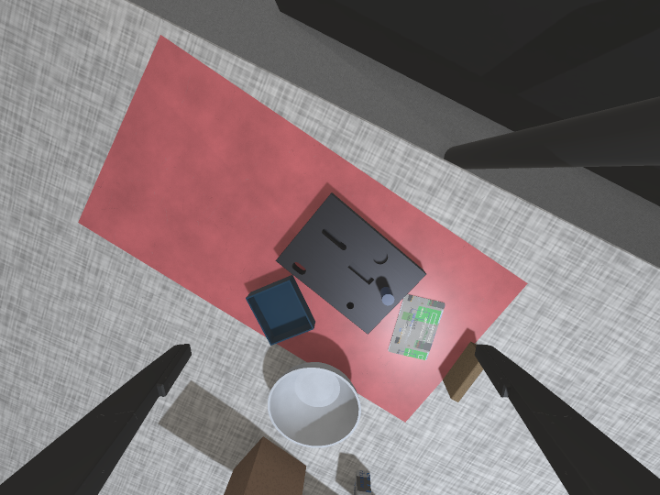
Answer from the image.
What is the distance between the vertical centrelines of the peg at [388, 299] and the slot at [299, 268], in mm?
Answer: 111
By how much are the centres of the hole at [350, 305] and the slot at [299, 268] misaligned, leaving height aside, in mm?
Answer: 79
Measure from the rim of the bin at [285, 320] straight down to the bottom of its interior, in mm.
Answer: 19
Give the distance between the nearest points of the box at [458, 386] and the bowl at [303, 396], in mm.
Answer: 113
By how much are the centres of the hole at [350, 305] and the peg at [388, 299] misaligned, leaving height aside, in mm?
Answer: 47
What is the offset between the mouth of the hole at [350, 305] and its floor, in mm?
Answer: 13
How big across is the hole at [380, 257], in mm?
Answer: 18
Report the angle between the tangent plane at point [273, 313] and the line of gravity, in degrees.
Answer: 90
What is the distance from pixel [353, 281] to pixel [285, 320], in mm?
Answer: 111
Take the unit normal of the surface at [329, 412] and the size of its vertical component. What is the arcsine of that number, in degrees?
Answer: 47
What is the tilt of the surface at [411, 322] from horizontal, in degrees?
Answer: 0
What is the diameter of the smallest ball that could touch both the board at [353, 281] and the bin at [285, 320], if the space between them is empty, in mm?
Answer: 7
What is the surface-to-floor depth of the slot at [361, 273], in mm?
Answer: 6
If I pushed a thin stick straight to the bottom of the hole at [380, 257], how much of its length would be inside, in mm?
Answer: 4
